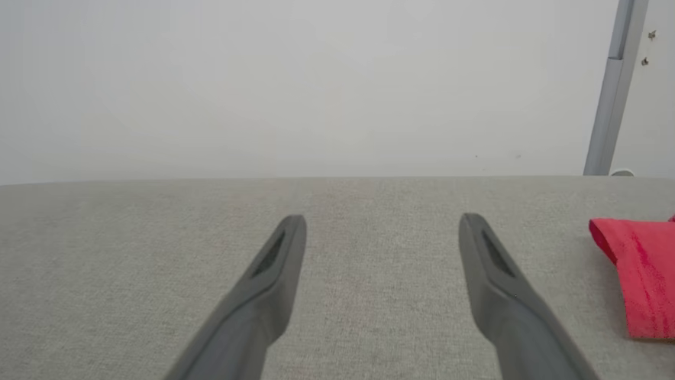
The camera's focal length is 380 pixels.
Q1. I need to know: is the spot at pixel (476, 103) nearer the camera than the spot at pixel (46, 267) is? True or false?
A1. False.

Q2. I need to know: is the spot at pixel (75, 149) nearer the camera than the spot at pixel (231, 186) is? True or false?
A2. False.

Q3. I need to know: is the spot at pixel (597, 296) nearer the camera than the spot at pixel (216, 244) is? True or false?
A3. True.

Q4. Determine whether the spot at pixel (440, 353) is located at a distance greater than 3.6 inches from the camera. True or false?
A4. True.

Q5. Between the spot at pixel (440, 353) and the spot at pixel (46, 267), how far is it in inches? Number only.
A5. 13.6

